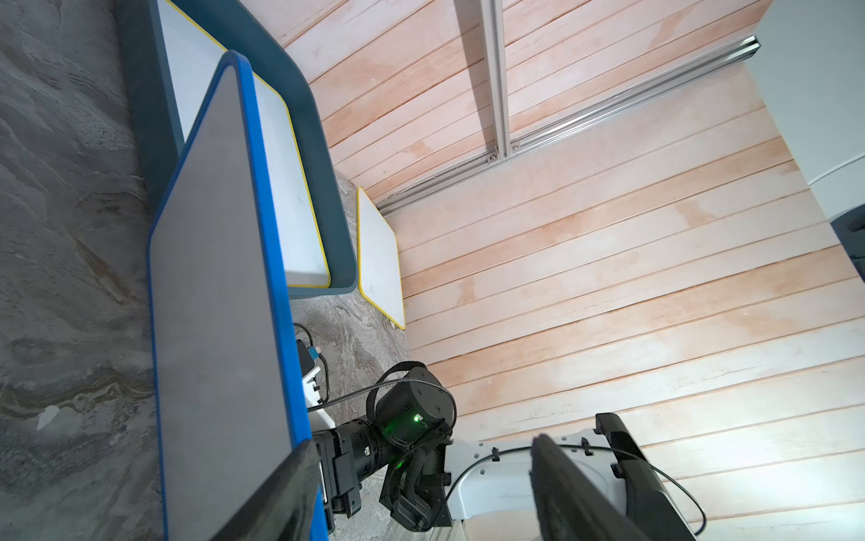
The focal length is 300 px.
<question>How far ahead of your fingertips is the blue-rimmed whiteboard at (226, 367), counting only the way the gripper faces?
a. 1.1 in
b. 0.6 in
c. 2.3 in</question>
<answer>c.</answer>
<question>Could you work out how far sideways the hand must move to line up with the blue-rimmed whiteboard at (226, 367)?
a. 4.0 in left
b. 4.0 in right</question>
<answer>a.</answer>
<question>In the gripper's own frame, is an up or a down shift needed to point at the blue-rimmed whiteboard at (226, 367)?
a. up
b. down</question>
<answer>b.</answer>
